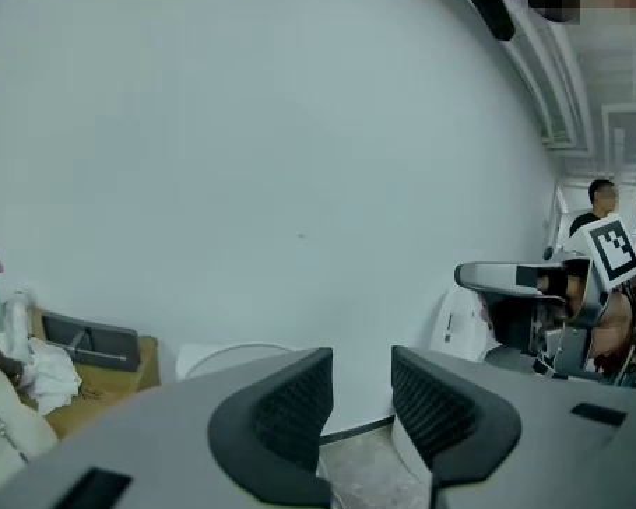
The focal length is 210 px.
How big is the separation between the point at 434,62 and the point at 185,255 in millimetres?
1280

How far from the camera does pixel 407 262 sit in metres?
0.842

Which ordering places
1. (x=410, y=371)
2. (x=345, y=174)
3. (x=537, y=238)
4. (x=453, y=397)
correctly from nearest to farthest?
1. (x=453, y=397)
2. (x=410, y=371)
3. (x=345, y=174)
4. (x=537, y=238)

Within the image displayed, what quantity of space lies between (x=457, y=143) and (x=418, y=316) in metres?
0.901

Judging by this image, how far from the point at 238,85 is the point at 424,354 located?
0.739 metres

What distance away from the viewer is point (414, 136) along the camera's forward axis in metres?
0.731

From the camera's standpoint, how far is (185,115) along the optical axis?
0.490m

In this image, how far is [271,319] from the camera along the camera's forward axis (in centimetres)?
70.0

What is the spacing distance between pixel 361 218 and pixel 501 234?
114.1cm

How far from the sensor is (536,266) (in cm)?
12.5

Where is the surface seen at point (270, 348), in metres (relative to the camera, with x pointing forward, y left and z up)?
(0.481, 0.116, -0.220)

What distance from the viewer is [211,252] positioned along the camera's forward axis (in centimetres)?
60.3

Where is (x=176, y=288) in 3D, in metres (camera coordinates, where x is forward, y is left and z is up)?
(0.590, 0.419, -0.101)

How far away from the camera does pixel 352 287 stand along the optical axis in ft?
2.547

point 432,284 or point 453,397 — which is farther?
point 432,284

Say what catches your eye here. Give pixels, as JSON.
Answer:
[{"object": "raised lid", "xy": [235, 361]}]

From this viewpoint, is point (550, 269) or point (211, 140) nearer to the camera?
point (550, 269)

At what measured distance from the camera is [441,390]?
6.5 centimetres
